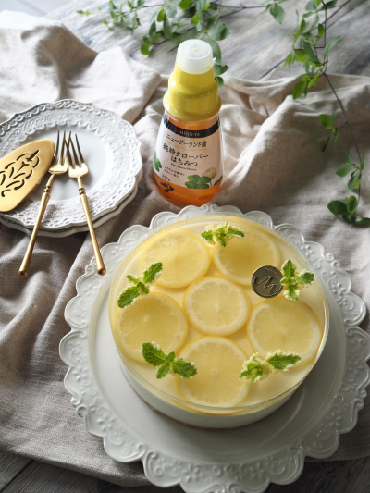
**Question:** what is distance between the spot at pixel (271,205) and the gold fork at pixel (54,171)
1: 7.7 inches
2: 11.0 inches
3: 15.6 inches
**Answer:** 1

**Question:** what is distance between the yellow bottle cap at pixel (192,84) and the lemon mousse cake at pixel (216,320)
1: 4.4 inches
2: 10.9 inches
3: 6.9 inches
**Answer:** 3

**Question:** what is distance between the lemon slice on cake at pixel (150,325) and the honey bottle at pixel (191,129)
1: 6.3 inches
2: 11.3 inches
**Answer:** 1

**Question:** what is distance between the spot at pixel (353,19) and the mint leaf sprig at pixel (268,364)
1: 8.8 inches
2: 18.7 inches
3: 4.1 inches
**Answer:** 2

